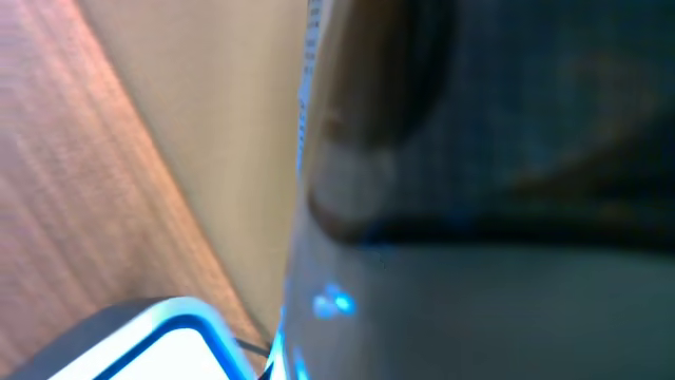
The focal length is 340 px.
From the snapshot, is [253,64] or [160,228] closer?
[253,64]

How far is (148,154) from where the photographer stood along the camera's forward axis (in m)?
0.259

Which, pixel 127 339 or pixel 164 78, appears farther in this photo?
pixel 164 78

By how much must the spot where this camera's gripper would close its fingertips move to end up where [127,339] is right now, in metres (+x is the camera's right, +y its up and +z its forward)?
(-0.085, -0.027, 0.044)

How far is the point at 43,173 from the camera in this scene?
0.643 feet

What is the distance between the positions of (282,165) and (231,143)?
0.134ft

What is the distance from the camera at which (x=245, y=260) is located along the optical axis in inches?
11.41

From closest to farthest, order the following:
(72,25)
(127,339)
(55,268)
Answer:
(127,339) < (55,268) < (72,25)

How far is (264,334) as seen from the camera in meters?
0.316

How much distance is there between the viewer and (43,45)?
0.695 ft

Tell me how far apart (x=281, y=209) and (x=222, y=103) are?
0.086 m

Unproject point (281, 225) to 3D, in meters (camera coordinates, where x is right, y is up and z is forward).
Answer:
(-0.041, -0.028, 0.265)

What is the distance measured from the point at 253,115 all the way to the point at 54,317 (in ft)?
0.534

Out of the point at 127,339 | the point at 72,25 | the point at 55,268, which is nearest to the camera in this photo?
the point at 127,339

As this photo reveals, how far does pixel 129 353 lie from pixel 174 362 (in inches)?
0.81

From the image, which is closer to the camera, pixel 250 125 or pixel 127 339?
pixel 127 339

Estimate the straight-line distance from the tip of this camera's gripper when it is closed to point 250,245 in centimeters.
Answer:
19.9

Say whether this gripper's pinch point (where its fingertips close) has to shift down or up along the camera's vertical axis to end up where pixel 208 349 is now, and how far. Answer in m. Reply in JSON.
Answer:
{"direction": "down", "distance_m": 0.043}

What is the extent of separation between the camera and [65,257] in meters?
0.196

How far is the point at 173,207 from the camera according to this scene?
0.879 feet

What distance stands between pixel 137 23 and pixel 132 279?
174 millimetres

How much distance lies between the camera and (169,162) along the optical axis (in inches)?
10.73

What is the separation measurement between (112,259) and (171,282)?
46mm

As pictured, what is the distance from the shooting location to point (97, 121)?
230mm

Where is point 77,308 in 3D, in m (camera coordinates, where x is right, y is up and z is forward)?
(-0.148, -0.069, 0.195)

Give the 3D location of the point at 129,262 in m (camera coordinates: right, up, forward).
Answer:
(-0.137, -0.049, 0.228)
